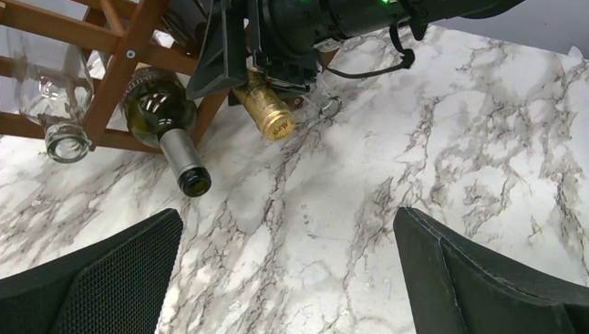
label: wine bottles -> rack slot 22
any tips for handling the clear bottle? grip gently, it looks breakable
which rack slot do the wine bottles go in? They go in rack slot 22.
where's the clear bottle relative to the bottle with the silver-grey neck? The clear bottle is to the left of the one with the silver-grey neck.
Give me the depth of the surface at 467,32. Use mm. 616 millimetres
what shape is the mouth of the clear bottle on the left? round, like a ring
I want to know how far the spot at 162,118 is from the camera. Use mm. 392 millimetres
